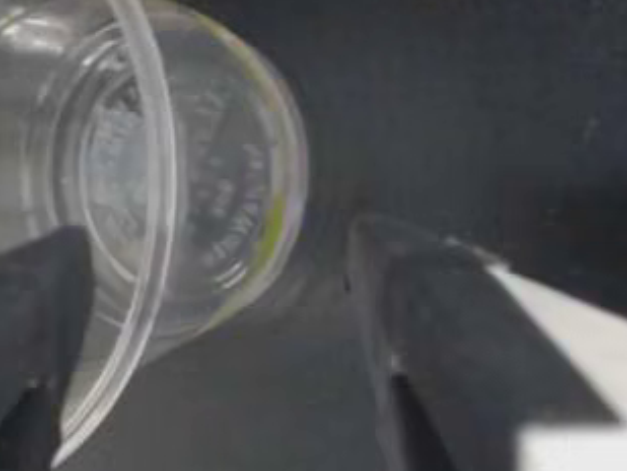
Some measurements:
<question>Of the cup located at (1, 100) and the spot at pixel (621, 80), which sits deeper in the scene?</question>
<answer>cup located at (1, 100)</answer>
<question>I'm trying to figure out if the spot at pixel (240, 193) or the spot at pixel (477, 303) is closer to the camera. Which?</question>
<answer>spot at pixel (477, 303)</answer>
<question>What's the camera's distance to the spot at pixel (218, 29) in inches? Just the number.</question>
<answer>9.2</answer>
<question>For this image, determine the depth of the spot at pixel (520, 315). Report lengths in inches. Just the number.</question>
<answer>3.6</answer>
<question>Compared with the spot at pixel (481, 307), is the spot at pixel (35, 39) closer to the camera? Write 1 for yes and 0 for no.</question>
<answer>0</answer>
<question>How far does the spot at pixel (218, 29) sit from the cup located at (1, 100) in inches? Just the number.</question>
<answer>1.7</answer>
